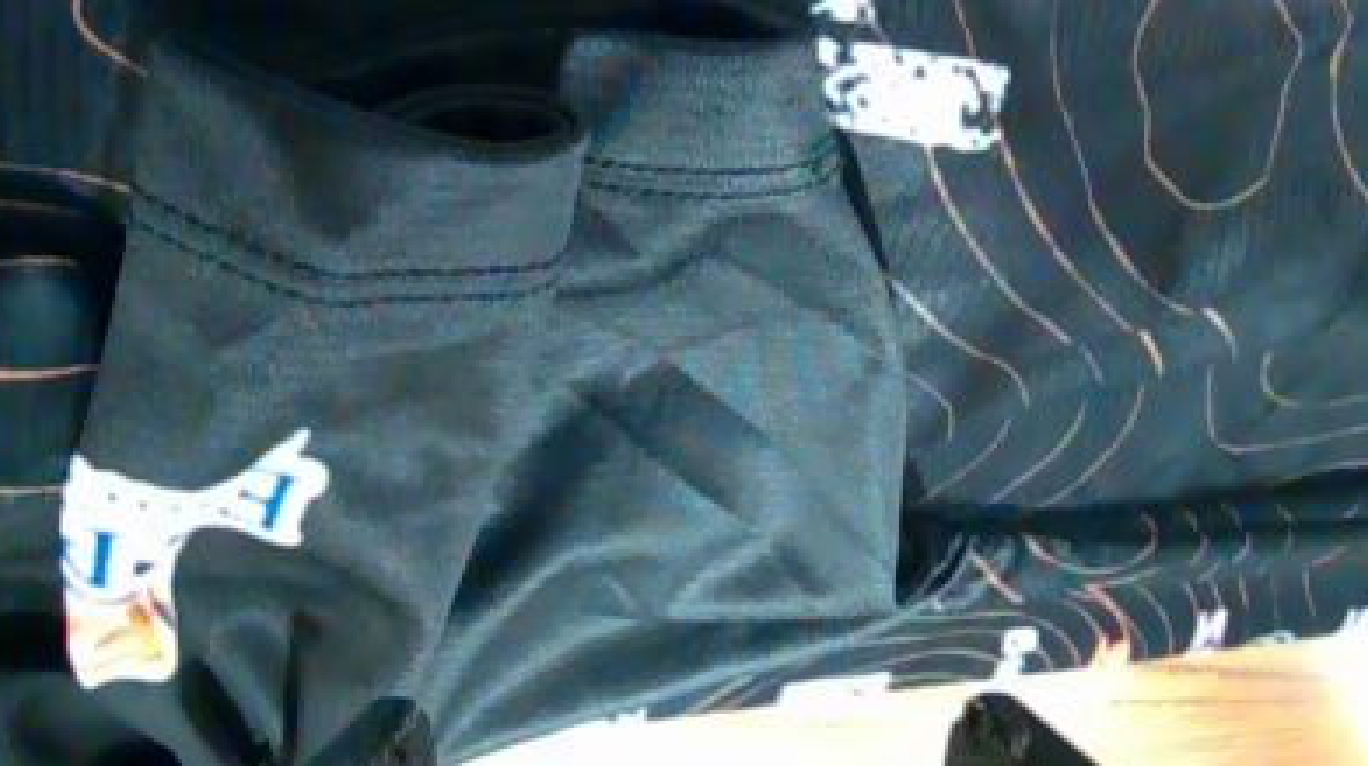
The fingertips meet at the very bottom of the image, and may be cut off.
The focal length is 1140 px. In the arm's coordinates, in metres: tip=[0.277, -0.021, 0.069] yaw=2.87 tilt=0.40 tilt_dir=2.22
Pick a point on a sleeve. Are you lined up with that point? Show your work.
Sleeve: pixel (512, 383)
Spot straight below the gripper: (537, 340)
Offset right in the image ≈ -0.003 m
Offset up in the image ≈ -0.011 m
Image right, in the arm's axes = (cos(yaw), sin(yaw)) = (cos(2.87), sin(2.87)) = (-0.963, 0.268)
Image up, in the arm's axes = (-sin(yaw), cos(yaw)) = (-0.268, -0.963)
Move = offset right * image right + offset up * image up = -0.003 * (-0.963, 0.268) + (-0.011) * (-0.268, -0.963) = (0.006, 0.010) m
Goal = tip + move = (0.277, -0.021) + (0.006, 0.010) = (0.283, -0.011) m
Distance to move = sqrt(0.006^2 + 0.010^2) = 0.012 m
Lined up (within 0.02 m)? 0.012 < 0.02, so yes
